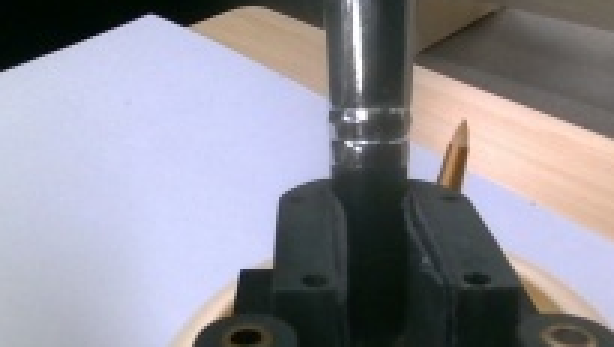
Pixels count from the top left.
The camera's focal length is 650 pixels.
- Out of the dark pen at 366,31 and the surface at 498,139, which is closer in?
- Of the dark pen at 366,31 and the surface at 498,139, nearest the camera position is the dark pen at 366,31.
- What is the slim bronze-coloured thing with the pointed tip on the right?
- It looks like a pen or pencil.
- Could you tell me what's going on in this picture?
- A black gripper is at the bottom of the view, with a shiny dark cylinder standing between its jaws. Behind it are a white sheet-like surface, a pale wood-coloured surface and a bronze pointed object sticking up on the right. A cream rounded rim shows partly beneath the gripper.
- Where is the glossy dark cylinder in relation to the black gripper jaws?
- The glossy dark cylinder is between the two black gripper jaws.
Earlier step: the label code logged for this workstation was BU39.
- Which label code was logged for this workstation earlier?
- The label code logged for this workstation was BU39.
